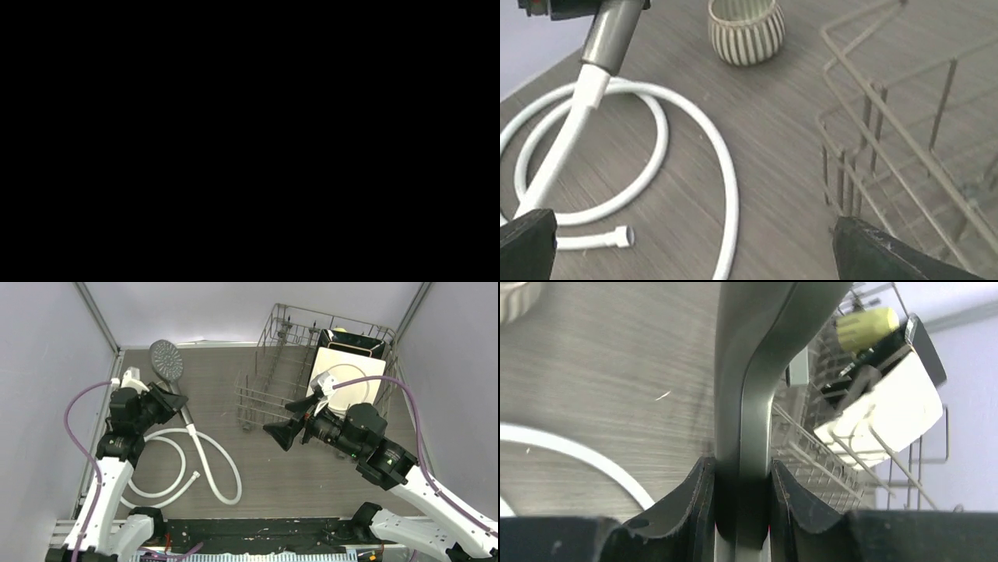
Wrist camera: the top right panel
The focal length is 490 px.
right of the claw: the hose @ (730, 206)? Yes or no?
yes
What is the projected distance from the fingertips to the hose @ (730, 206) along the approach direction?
about 222 mm
